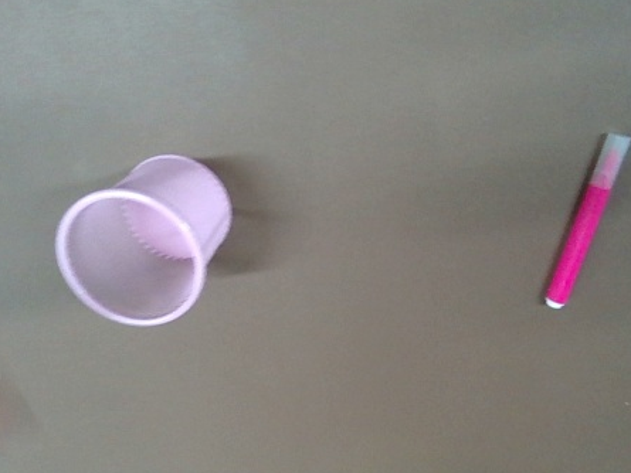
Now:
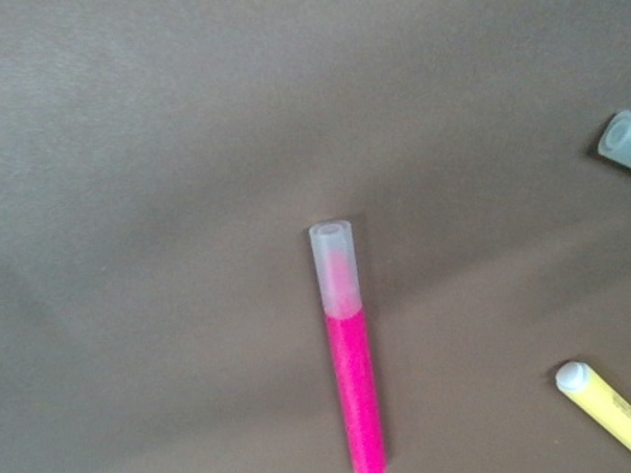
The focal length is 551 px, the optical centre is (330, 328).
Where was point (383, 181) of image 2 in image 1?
out of view
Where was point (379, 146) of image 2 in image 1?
out of view
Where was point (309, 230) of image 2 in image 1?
[608, 134]
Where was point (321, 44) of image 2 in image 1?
out of view
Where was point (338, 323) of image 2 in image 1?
[596, 190]
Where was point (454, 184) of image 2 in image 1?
out of view
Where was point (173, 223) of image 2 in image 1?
[540, 103]
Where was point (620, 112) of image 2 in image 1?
out of view
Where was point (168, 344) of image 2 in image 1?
[489, 176]
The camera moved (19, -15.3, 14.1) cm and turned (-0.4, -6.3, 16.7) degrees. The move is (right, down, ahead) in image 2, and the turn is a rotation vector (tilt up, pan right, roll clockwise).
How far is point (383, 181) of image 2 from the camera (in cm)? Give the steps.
In image 1: out of view, so can't triangulate
Estimated depth: about 20.1 cm
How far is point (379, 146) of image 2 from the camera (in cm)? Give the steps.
In image 1: out of view, so can't triangulate
Estimated depth: about 19.5 cm
